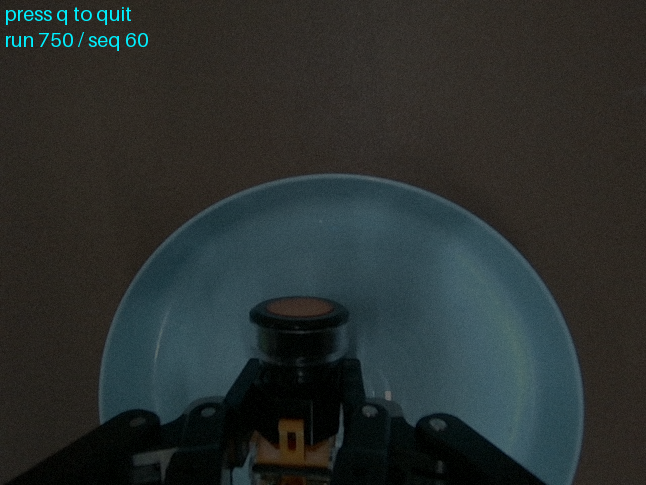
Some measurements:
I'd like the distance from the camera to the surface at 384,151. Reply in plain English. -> The z-distance from the camera to the surface at 384,151 is 159 millimeters.
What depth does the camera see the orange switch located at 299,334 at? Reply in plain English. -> From the lens, the orange switch located at 299,334 is about 127 millimeters away.
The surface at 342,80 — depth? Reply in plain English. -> In camera coordinates, the surface at 342,80 has a depth of 157 millimeters.
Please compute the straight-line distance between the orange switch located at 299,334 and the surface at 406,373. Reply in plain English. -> A string stretched from the orange switch located at 299,334 to the surface at 406,373 would measure 61 millimeters.
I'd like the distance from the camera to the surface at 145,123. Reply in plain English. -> The camera is separated from the surface at 145,123 by 162 millimeters.
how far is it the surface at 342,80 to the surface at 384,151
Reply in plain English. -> The 3D distance between the surface at 342,80 and the surface at 384,151 comes to 33 millimeters.
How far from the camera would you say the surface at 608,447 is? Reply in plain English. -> The z-distance from the camera to the surface at 608,447 is 168 millimeters.
